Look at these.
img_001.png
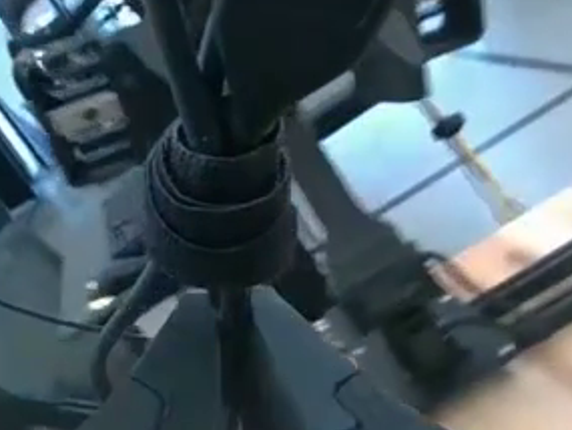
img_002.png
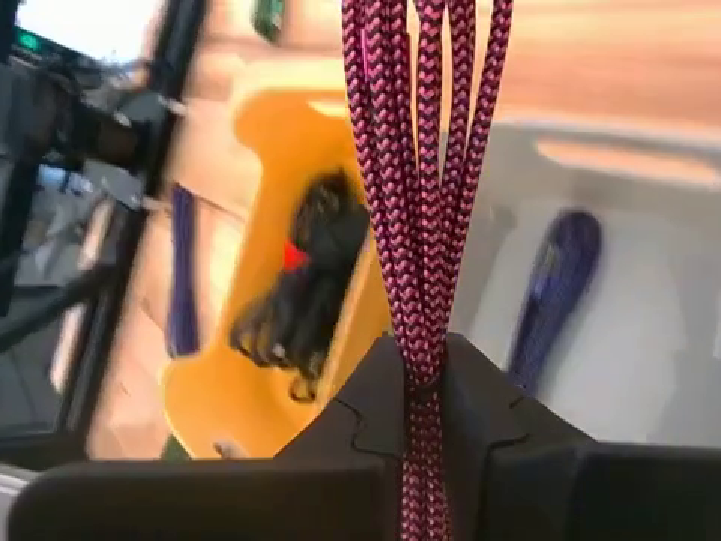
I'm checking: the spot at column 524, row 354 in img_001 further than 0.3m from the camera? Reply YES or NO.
YES

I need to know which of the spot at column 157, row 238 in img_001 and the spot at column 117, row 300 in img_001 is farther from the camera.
The spot at column 117, row 300 in img_001

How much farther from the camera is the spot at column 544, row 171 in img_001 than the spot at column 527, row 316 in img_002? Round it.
2.31m

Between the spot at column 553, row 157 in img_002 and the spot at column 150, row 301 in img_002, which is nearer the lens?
The spot at column 553, row 157 in img_002

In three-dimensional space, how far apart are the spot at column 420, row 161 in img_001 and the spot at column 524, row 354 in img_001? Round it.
~2.48m

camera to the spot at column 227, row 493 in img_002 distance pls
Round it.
~0.04m

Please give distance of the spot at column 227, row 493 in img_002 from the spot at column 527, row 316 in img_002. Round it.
~0.20m

